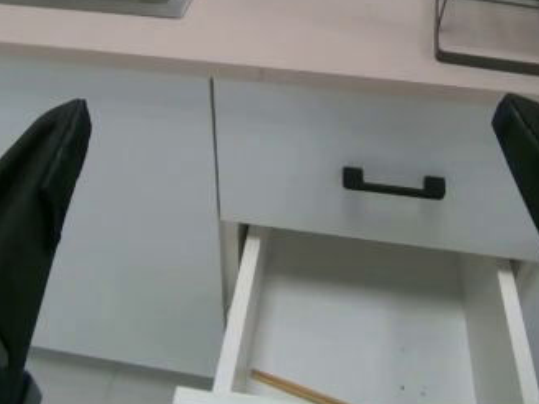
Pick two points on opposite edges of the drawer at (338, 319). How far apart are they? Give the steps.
True size ≈ 32.3 cm
Edge pixels: (229, 319), (521, 319)
Apparent size = 521 - 229 = 292 px
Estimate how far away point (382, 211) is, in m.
0.585
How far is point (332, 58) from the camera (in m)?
0.477
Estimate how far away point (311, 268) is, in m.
0.787
